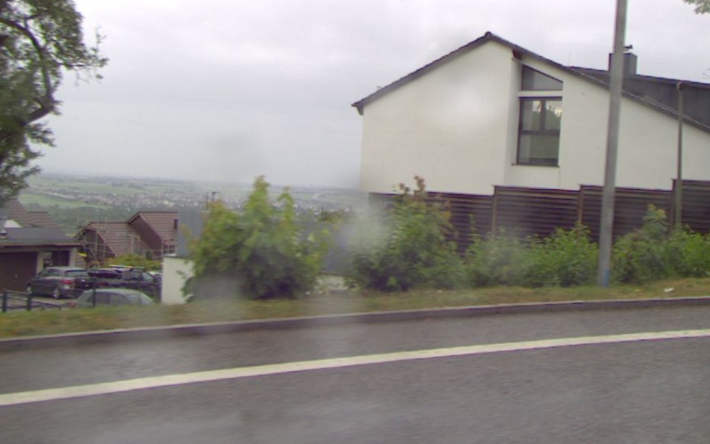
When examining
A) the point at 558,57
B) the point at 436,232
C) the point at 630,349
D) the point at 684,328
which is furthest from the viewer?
the point at 558,57

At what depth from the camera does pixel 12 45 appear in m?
13.2

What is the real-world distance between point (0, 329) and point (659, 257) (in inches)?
346

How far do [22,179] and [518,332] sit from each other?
13.3m

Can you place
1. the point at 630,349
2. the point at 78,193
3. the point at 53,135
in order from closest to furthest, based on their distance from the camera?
the point at 630,349
the point at 53,135
the point at 78,193

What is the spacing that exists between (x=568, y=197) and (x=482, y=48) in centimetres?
836

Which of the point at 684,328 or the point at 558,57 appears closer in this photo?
the point at 684,328

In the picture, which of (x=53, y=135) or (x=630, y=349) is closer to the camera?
(x=630, y=349)

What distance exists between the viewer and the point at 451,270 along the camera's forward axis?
10.3 m

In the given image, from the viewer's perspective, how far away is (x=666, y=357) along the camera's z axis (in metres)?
6.58

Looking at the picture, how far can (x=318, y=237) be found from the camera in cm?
928

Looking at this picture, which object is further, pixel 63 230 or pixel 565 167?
pixel 63 230

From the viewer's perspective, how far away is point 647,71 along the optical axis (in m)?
27.7

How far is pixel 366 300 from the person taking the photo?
27.6 feet

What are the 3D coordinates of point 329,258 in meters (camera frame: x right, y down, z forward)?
(-0.30, 0.43, 10.02)

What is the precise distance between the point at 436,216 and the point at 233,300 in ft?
12.6

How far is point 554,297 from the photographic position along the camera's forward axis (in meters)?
9.19

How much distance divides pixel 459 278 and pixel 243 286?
2.56m

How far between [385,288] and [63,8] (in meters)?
9.05

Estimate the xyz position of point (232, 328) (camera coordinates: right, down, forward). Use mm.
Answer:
(-1186, 979, 7978)

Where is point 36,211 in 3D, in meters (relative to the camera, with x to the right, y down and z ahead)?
(-21.37, -0.71, 55.05)

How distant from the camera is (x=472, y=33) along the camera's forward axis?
2677 cm

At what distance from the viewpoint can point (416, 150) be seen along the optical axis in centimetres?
2823
